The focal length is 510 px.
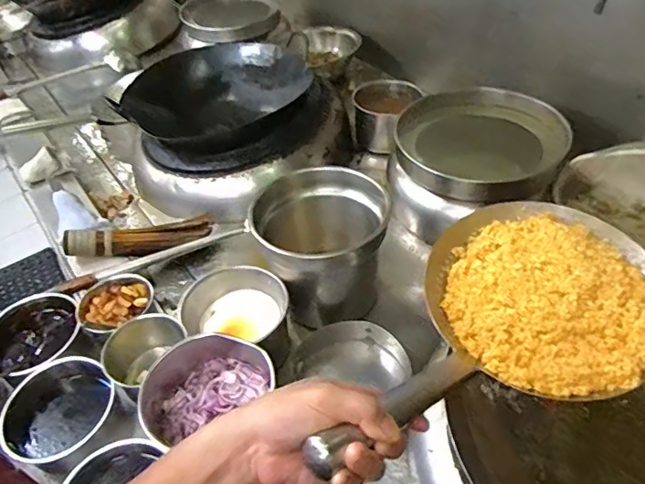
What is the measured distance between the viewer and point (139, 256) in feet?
3.317

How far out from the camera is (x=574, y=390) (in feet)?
1.531

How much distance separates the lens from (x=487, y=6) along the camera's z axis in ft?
4.040

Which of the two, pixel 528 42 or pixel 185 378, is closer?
pixel 185 378

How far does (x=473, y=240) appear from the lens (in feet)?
1.960

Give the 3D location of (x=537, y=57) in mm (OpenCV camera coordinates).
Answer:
(486, -418, 1152)

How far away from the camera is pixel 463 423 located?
1.941 feet

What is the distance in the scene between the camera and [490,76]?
1.278 m

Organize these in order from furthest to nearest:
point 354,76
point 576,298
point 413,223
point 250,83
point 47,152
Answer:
point 354,76
point 250,83
point 47,152
point 413,223
point 576,298

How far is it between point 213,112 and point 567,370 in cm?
108.3

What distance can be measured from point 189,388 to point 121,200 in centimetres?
65.0

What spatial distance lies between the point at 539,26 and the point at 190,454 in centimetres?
113.7

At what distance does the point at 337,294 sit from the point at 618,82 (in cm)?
70.0

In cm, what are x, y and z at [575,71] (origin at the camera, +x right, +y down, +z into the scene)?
(53.6, -36.1, 108.1)

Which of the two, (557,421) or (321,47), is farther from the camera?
(321,47)

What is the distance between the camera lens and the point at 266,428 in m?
0.366

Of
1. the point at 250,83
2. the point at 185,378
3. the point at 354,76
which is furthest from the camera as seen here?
the point at 354,76

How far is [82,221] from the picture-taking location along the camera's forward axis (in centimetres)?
110.7

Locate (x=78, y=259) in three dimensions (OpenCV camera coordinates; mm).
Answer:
(-499, 36, 1041)

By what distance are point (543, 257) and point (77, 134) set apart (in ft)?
4.372

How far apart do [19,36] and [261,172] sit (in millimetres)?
1434

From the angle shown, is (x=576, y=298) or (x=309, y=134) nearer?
(x=576, y=298)

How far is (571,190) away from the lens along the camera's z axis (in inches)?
40.59
